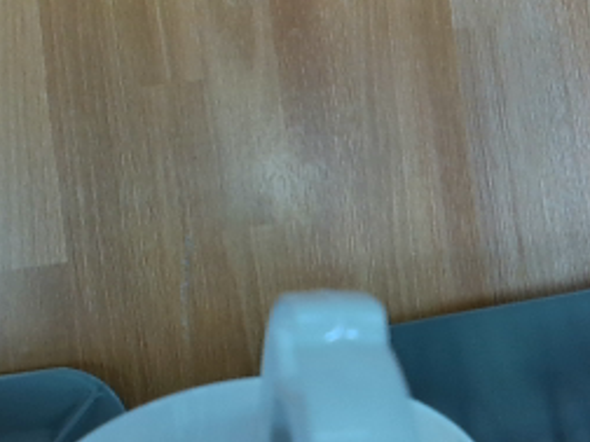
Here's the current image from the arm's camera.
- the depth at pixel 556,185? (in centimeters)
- ~26.9 centimeters.
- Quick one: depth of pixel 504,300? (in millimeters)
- ~265 millimeters.
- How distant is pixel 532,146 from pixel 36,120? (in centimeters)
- ~18.0 centimeters.
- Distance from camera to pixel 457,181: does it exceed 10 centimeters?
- Yes.
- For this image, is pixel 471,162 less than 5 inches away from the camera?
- No.
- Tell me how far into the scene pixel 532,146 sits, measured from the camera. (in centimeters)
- ~26.9 centimeters.
